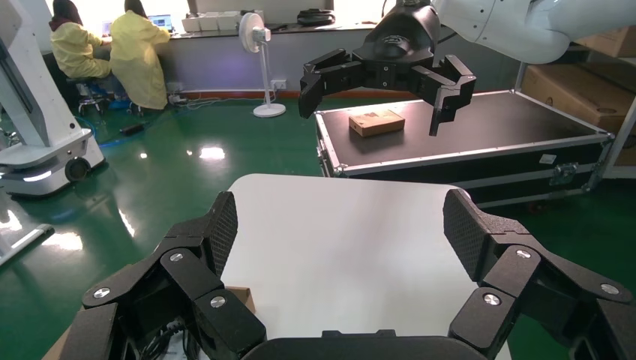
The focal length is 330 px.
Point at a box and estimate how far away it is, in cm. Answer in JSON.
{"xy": [370, 124], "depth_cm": 165.2}
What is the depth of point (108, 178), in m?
2.39
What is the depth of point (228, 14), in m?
3.44
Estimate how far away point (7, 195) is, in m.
2.18
